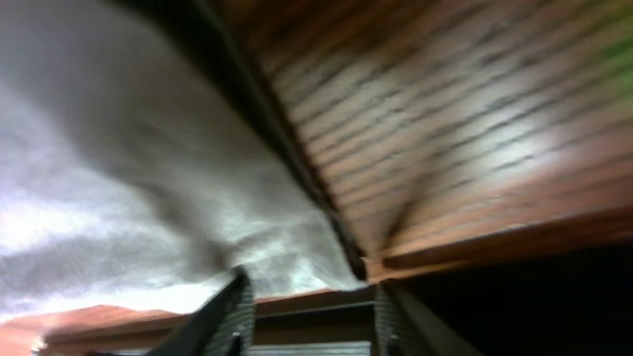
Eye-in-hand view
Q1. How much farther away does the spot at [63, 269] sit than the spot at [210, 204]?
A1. approx. 27 millimeters

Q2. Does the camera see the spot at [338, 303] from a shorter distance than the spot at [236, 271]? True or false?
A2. false

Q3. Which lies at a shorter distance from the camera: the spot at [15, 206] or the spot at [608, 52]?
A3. the spot at [608, 52]

